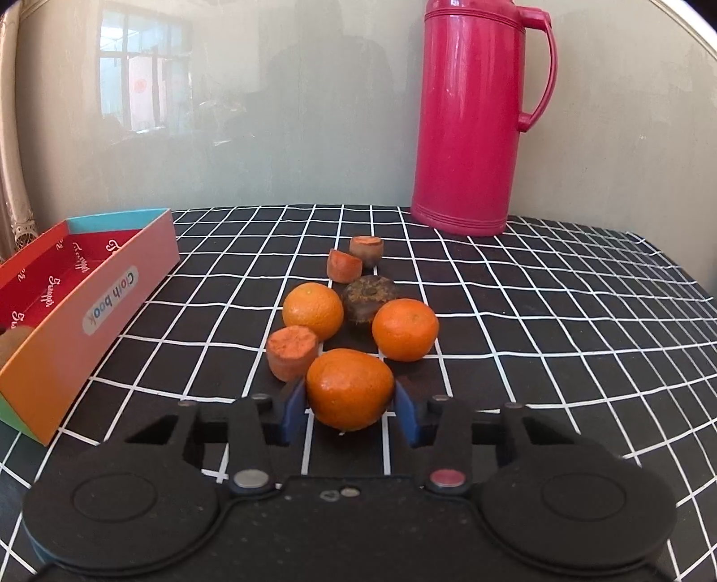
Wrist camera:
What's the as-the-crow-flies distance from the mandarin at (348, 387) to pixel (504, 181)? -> roughly 34.8 cm
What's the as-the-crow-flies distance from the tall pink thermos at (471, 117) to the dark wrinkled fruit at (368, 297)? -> roughly 25.6 cm
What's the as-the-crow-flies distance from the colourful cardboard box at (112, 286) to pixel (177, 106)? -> roughly 36.8 cm
